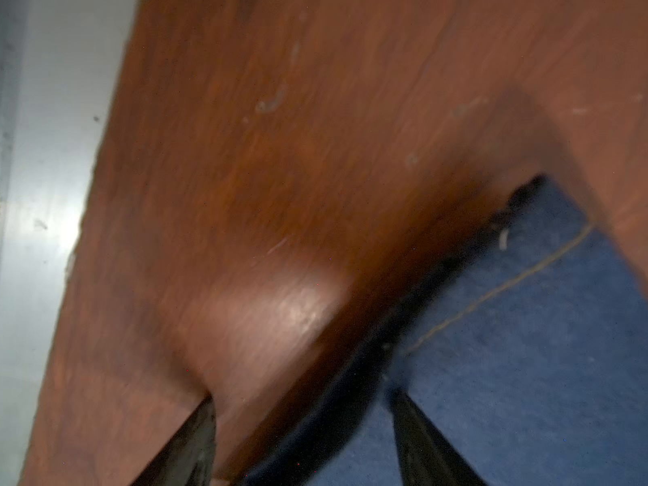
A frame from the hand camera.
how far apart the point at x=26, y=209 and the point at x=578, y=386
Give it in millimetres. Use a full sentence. In the real scene, the point at x=26, y=209 and the point at x=578, y=386 are separated by 186 millimetres, point to point.
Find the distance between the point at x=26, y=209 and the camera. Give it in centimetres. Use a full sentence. From the viewpoint of this photo, the point at x=26, y=209 is 7 centimetres away.
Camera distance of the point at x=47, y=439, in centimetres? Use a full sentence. Along the camera's viewing axis, the point at x=47, y=439 is 9 centimetres out.
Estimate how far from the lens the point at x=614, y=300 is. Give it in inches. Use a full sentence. From the viewpoint of this photo, the point at x=614, y=300 is 4 inches away.
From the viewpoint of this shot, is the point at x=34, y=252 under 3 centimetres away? no
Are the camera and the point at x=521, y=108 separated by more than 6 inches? no
